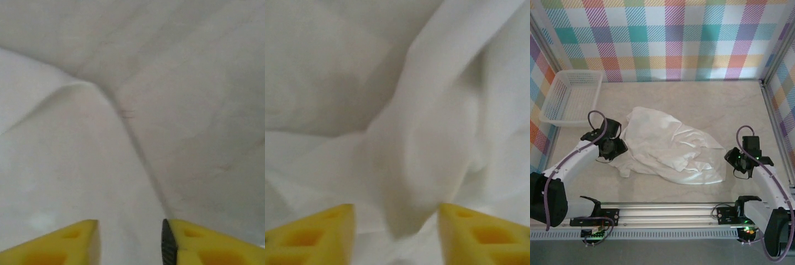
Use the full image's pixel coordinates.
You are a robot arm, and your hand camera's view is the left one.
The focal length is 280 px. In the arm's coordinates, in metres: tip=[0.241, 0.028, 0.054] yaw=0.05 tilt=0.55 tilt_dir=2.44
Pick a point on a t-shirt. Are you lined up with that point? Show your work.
T-shirt: pixel (31, 171)
Where the gripper would land: (169, 194)
Offset right in the picture ≈ -0.086 m
Offset up in the picture ≈ 0.003 m
Picture right, in the arm's axes = (cos(yaw), sin(yaw)) = (cos(0.05), sin(0.05)) = (0.999, 0.050)
Picture up, in the arm's axes = (-sin(yaw), cos(yaw)) = (-0.050, 0.999)
Move = offset right · picture right + offset up · picture up = -0.086 · (0.999, 0.050) + 0.003 · (-0.050, 0.999) = (-0.086, -0.001) m
Goal = tip + move = (0.241, 0.028) + (-0.086, -0.001) = (0.155, 0.027) m
Length of the move = √((-0.086)² + (-0.001)²) = 0.086 m
Lined up (within 0.02 m)? 0.086 ≥ 0.02, so no
